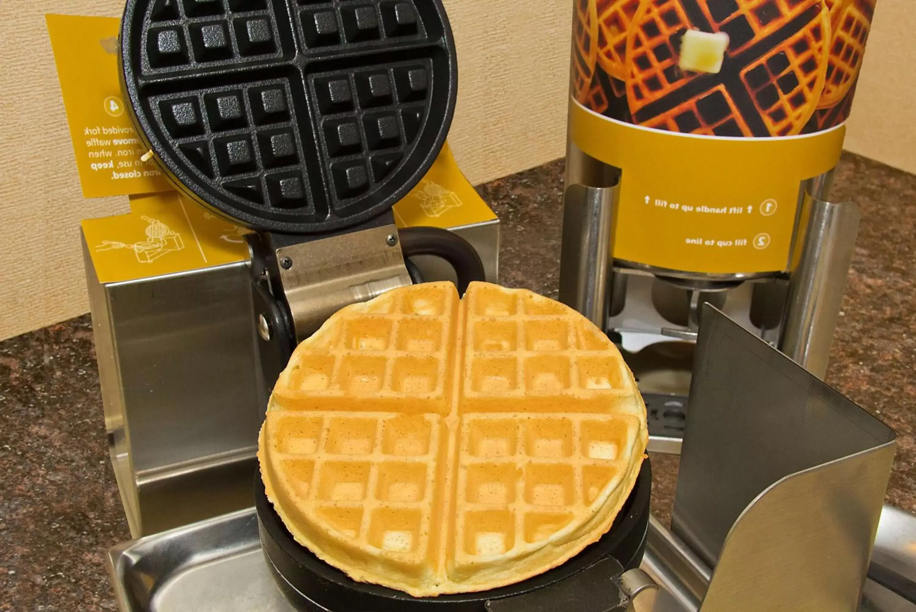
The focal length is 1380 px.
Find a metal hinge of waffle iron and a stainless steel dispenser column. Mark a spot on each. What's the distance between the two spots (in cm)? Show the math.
Metal hinge of waffle iron: at (318, 280), depth ≈ 73.8 cm
Stainless steel dispenser column: at (819, 283), depth ≈ 79.0 cm
Gap in the image plane ≈ 28.1 cm
Depth gap = 79.0 - 73.8 = 5.2 cm
Distance = √(gap in the image plane² + depth gap²) = √(28.1² + 5.2²) = 28.6 cm
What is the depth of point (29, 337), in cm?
99.1
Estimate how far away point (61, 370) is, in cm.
94.4
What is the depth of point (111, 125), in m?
0.768
